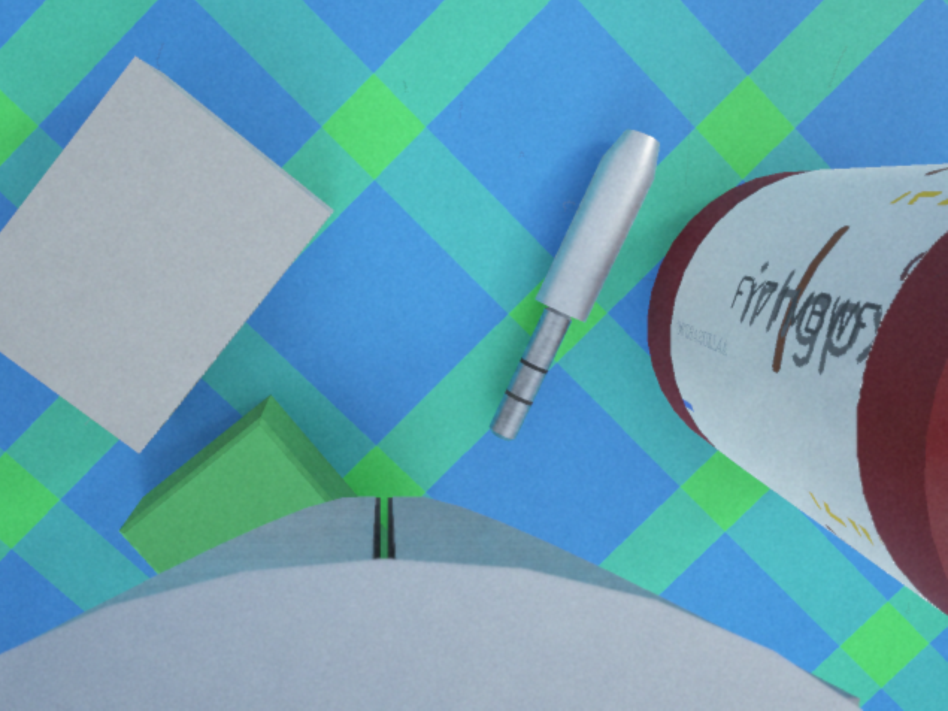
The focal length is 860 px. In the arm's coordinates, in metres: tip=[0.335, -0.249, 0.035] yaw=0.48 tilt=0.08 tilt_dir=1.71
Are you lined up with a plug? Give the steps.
Plug: pixel (581, 266)
Spot straight below the gripper: (374, 401)
Error right in the image ~ 0.042 m
Error up in the image ~ 0.030 m
Image right, in the arm's axes = (cos(yaw), sin(yaw)) = (cos(0.48), sin(0.48)) = (0.887, 0.462)
Image up, in the arm's axes = (-sin(yaw), cos(yaw)) = (-0.462, 0.887)
Move = error right * image right + error up * image up = 0.042 * (0.887, 0.462) + 0.030 * (-0.462, 0.887) = (0.023, 0.046) m
New position = tip + move = (0.335, -0.249) + (0.023, 0.046) = (0.358, -0.203) m
Distance to move = sqrt(0.023**2 + 0.046**2) = 0.051 m
Lined up (within 0.02 m)? 0.051 >= 0.02, so no
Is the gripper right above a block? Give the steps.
Block: pixel (138, 256)
Spot straight below the gripper: (374, 401)
Error right in the image ~ -0.045 m
Error up in the image ~ 0.033 m
Image right, in the arm's axes = (cos(yaw), sin(yaw)) = (cos(0.48), sin(0.48)) = (0.887, 0.462)
Image up, in the arm's axes = (-sin(yaw), cos(yaw)) = (-0.462, 0.887)
Move = error right * image right + error up * image up = -0.045 * (0.887, 0.462) + 0.033 * (-0.462, 0.887) = (-0.055, 0.008) m
New position = tip + move = (0.335, -0.249) + (-0.055, 0.008) = (0.280, -0.241) m
Distance to move = sqrt((-0.055)**2 + 0.008**2) = 0.056 m
Lined up (within 0.02 m)? 0.056 >= 0.02, so no
